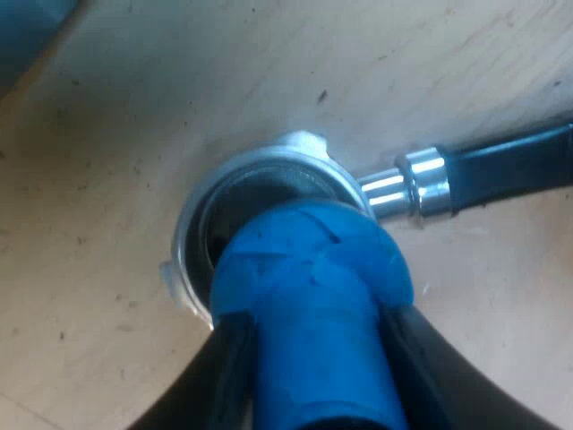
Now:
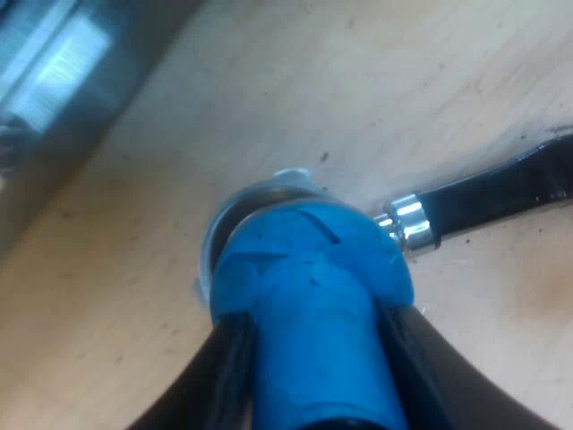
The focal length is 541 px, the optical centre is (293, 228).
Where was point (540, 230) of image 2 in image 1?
[567, 195]
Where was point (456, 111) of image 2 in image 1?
[483, 47]
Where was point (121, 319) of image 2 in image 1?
[65, 288]
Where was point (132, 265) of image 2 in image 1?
[79, 222]
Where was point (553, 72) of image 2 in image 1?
out of view
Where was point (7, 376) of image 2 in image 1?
out of view
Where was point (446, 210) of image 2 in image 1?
[472, 167]
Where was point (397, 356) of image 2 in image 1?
on the gripper
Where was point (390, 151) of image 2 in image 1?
[403, 93]
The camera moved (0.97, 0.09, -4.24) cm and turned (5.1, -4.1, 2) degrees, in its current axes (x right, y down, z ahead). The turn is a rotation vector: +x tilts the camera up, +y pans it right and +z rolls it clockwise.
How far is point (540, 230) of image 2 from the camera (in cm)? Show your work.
Match in image 1: (567, 195)
Lens distortion: small
With the camera's turn undone = (567, 195) rotated by (-5.1, 4.1, -2) degrees = (616, 232)
Shift in x = 616 - 540 = 76 px
Pixels from centre = 616 - 293 = 323 px
Depth = (focal length * move right - pixels from centre * move ahead) / shift = (541 * 0.97 - 323 * (-4.24)) / 76 = (524.77 - (-1369.52)) / 76 = 1894.29 / 76 = 24.9 cm
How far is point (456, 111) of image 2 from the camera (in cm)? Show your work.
Match in image 1: (483, 47)
Lens distortion: small
With the camera's turn undone = (483, 47) rotated by (-5.1, 4.1, -2) degrees = (516, 88)
Shift in x = 516 - 456 = 60 px
Pixels from centre = 516 - 293 = 223 px
Depth = (focal length * move right - pixels from centre * move ahead) / shift = (541 * 0.97 - 223 * (-4.24)) / 60 = (524.77 - (-945.52)) / 60 = 1470.29 / 60 = 24.5 cm
